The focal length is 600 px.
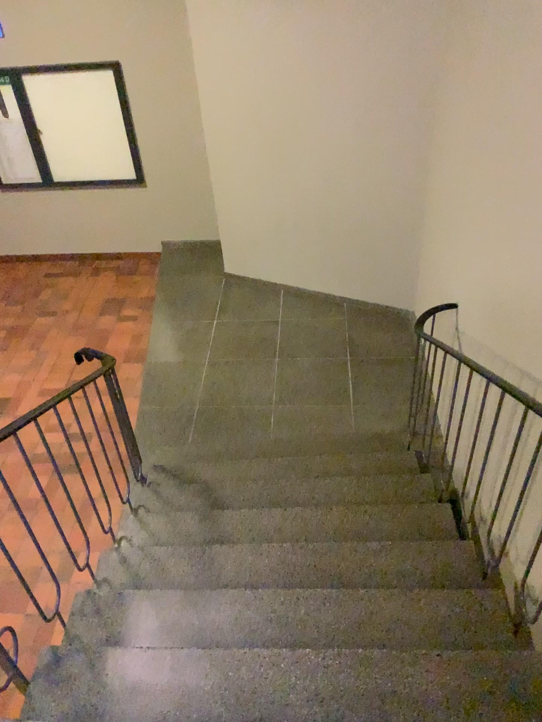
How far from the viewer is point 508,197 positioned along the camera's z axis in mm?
2533

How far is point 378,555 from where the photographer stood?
8.44 feet

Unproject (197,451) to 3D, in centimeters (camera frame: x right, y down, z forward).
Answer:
(-47, 64, 393)

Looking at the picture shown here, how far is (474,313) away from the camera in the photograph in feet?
10.2

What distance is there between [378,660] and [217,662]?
515 mm

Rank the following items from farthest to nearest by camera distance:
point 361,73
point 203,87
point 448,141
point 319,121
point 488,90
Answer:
point 203,87 → point 319,121 → point 361,73 → point 448,141 → point 488,90

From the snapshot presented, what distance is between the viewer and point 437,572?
241cm

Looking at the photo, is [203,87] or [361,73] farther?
[203,87]

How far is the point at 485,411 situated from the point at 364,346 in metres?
2.24

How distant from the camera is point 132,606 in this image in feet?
7.47

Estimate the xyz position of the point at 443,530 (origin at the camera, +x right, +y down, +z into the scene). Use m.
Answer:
(0.80, 0.82, 2.78)

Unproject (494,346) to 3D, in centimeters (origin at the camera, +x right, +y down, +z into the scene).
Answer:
(104, -3, 278)

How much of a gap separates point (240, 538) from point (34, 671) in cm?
107

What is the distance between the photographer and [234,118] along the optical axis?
482 cm

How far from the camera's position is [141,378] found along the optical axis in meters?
4.82

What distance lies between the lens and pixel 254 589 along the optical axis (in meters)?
2.37

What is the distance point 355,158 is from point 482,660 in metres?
3.60

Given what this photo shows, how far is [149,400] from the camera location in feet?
15.1

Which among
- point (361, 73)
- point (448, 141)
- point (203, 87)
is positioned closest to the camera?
point (448, 141)

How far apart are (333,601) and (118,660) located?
0.80 meters

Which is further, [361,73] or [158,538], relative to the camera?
[361,73]

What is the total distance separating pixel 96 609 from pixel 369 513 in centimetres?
137

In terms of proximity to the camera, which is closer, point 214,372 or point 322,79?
point 322,79
